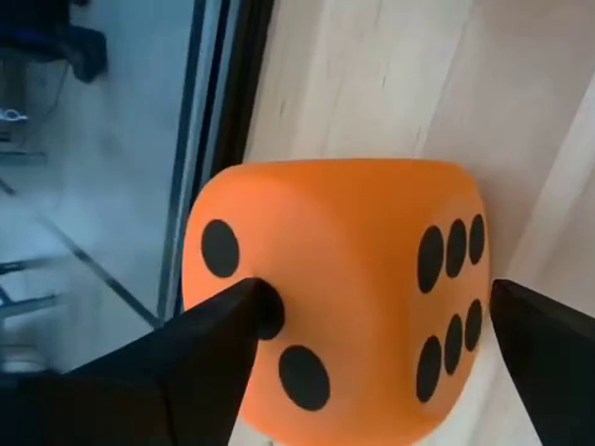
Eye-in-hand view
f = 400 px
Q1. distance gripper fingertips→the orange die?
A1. ~0.024 metres

